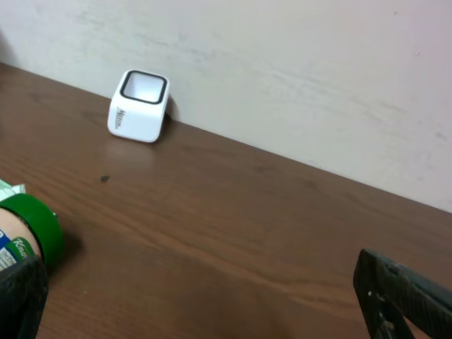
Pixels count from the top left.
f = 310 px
For alignment with the jar, what lateral step should the arm take in cm? -> Left by 13.3 cm.
how much further forward from fingertips to the jar
In cm, please. -> 10.9 cm.
